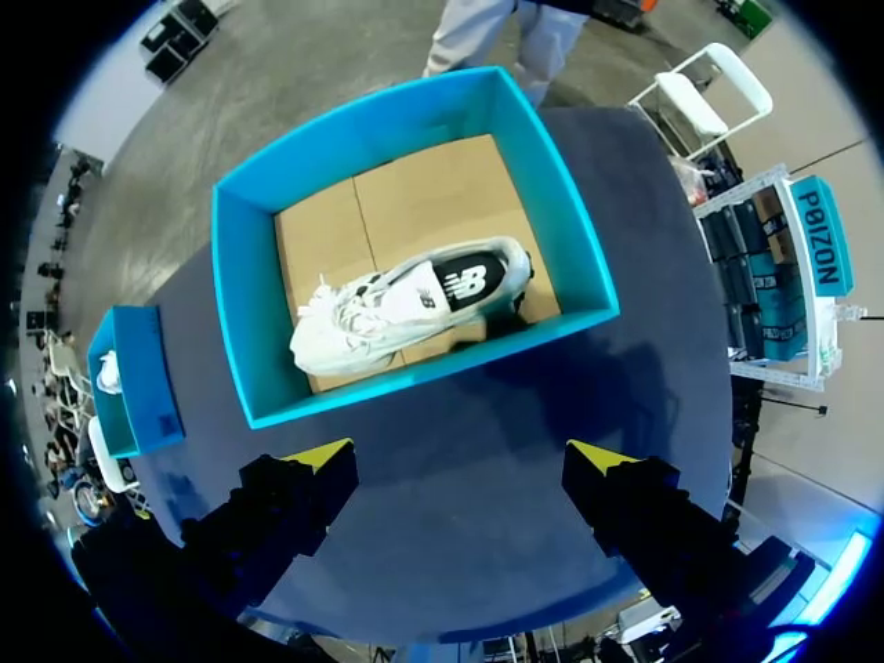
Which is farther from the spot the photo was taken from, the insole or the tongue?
The insole, I'd say.

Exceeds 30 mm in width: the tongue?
yes

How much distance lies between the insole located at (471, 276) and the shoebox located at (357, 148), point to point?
I get 230 mm.

